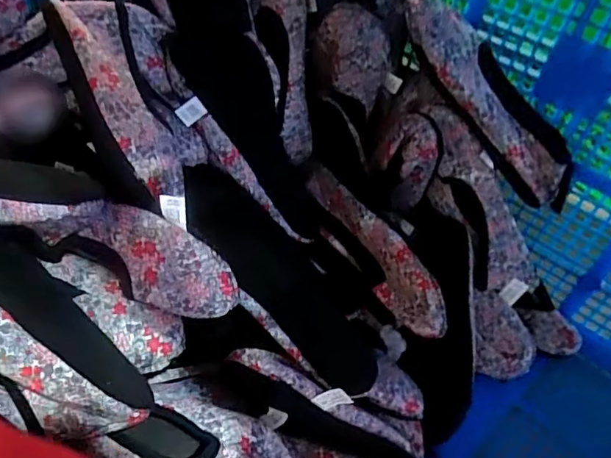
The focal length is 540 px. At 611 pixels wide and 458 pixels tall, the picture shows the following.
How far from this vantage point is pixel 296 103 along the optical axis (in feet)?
2.17

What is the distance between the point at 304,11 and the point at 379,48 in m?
0.09

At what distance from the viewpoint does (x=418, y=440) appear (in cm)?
58.5

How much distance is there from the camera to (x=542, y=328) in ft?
2.42

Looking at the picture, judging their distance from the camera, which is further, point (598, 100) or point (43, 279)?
point (598, 100)

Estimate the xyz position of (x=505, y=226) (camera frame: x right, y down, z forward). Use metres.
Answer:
(0.225, 0.002, 0.679)

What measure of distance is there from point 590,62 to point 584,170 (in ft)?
0.39

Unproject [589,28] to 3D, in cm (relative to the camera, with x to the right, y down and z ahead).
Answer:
(26.8, -18.9, 60.9)

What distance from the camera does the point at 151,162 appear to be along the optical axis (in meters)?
0.47

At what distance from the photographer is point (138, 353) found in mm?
417

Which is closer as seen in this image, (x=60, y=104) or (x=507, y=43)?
(x=60, y=104)

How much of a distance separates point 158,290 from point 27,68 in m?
0.30

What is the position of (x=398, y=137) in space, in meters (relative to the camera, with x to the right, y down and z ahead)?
(0.100, -0.100, 0.660)

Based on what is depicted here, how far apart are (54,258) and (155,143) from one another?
0.448 feet

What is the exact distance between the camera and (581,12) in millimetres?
609

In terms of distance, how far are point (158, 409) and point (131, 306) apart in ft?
0.31

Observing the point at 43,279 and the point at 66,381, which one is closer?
the point at 66,381

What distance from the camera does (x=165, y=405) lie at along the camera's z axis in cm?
42.2

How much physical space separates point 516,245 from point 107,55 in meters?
0.50

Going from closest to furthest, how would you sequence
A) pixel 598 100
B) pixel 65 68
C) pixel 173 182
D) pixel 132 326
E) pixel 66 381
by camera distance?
pixel 66 381 → pixel 132 326 → pixel 173 182 → pixel 65 68 → pixel 598 100

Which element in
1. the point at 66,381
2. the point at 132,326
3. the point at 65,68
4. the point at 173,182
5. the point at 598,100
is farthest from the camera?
the point at 598,100

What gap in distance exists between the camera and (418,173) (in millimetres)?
673

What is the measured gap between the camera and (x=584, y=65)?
0.63 metres
